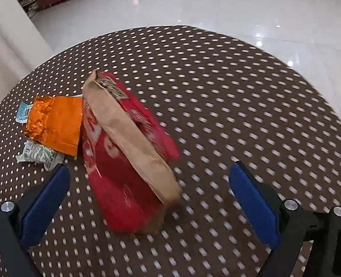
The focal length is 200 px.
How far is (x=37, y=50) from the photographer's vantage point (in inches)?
55.74

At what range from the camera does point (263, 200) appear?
8.3 cm

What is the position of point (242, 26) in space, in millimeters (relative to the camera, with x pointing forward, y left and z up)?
(1301, -589, 839)

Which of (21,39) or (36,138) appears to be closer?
(36,138)

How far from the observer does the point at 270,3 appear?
4.583 ft

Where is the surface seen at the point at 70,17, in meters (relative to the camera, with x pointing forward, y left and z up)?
(1.978, 1.268, 1.543)

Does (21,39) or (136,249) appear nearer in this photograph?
(136,249)

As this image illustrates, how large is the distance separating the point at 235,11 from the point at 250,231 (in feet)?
5.828

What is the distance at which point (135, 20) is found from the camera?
5.194 ft

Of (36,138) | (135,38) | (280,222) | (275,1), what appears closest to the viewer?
(280,222)

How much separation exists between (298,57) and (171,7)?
3.996 feet

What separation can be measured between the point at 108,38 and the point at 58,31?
89.35 inches

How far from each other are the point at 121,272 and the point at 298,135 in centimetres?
19.3

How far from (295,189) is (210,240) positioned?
0.079 meters

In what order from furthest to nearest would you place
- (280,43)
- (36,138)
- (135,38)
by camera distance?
(280,43) > (135,38) > (36,138)

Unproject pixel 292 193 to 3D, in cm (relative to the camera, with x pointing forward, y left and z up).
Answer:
(13.8, -10.1, -4.8)

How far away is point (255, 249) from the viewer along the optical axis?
0.127 metres

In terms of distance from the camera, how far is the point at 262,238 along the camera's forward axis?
0.250 feet

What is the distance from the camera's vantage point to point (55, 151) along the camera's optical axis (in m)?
0.198

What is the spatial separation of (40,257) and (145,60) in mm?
265

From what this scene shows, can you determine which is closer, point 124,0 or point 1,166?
point 1,166

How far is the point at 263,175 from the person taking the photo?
151 millimetres

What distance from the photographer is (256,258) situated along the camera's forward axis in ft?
0.404
